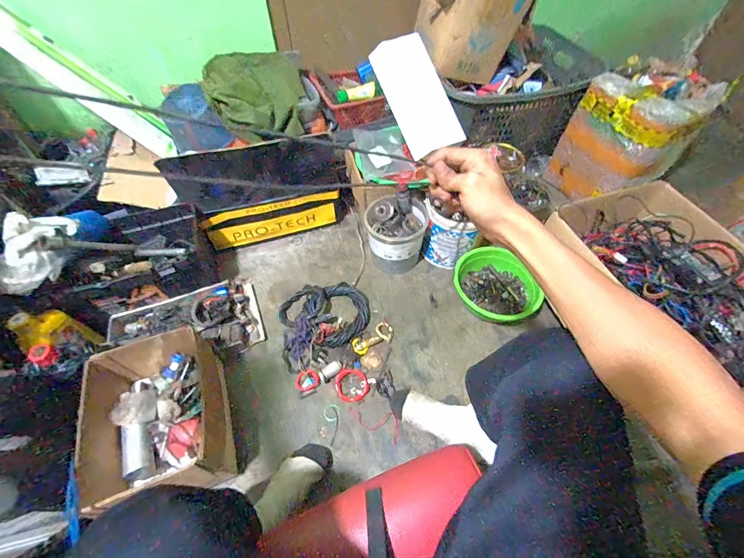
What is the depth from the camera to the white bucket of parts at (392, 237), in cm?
96.4
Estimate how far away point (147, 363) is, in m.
0.62
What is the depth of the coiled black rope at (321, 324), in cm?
89.1
